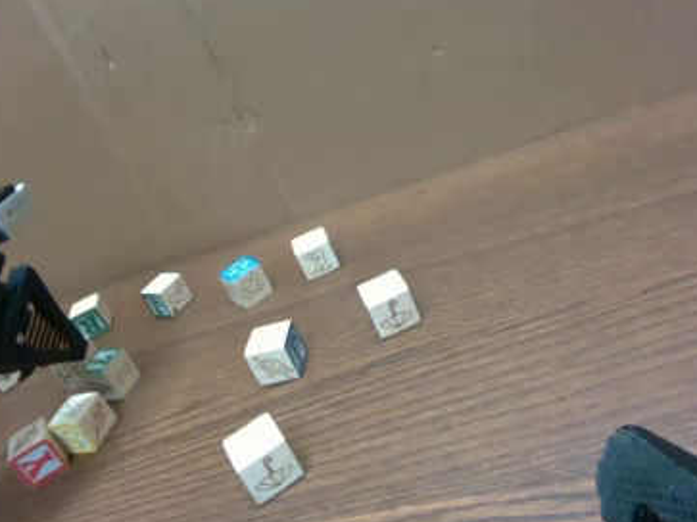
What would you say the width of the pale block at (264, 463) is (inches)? 1.1 inches wide.
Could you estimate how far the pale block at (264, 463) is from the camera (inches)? It's 13.1 inches away.
